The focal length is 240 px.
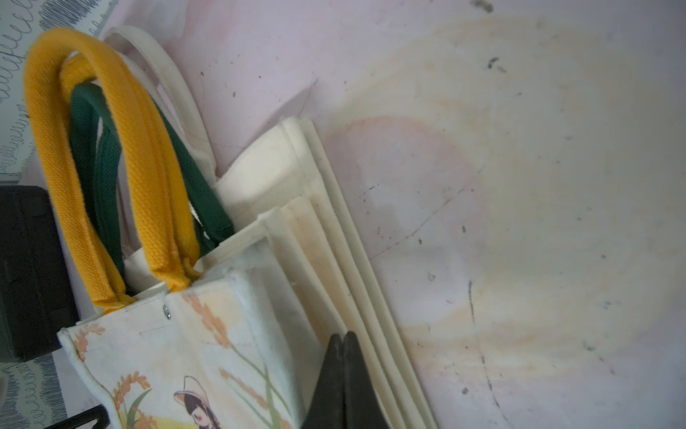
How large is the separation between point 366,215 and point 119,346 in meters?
0.218

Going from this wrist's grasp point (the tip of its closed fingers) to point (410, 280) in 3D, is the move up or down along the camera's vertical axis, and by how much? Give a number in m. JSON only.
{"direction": "up", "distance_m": 0.017}

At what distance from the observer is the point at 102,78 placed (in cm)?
11.1

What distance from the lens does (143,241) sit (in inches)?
4.28

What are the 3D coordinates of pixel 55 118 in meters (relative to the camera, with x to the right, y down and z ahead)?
(-0.174, -0.052, 0.147)

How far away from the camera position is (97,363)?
219 millimetres

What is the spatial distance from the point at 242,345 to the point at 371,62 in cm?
13.6

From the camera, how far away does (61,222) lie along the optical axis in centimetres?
16.0

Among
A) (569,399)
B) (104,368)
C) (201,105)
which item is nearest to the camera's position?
(569,399)

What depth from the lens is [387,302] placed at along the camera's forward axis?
128 millimetres

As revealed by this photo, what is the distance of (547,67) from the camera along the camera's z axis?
0.293 feet

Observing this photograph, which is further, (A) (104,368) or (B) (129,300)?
(A) (104,368)

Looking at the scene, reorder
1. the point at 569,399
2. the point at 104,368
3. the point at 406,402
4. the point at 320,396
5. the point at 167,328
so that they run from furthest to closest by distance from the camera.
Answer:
the point at 104,368 → the point at 167,328 → the point at 406,402 → the point at 569,399 → the point at 320,396

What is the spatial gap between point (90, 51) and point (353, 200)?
0.143m

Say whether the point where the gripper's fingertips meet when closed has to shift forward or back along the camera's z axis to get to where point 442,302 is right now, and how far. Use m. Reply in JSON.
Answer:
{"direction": "forward", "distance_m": 0.020}

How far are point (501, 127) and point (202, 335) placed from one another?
16.5 centimetres

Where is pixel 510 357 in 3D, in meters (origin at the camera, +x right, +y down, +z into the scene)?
(0.074, 0.060, 0.104)

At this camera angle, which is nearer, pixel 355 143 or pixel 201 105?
pixel 355 143

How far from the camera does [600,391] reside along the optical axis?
0.301 ft

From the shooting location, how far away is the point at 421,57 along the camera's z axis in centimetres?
10.8

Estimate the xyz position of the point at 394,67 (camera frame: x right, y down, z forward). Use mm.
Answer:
(26, -63, 114)

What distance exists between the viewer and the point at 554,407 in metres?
0.099

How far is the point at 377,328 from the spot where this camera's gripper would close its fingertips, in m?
0.037

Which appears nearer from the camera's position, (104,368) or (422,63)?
(422,63)

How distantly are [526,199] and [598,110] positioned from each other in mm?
35

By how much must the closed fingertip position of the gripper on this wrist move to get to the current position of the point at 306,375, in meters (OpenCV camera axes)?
(-0.014, 0.012, 0.001)

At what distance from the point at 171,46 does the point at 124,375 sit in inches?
9.99
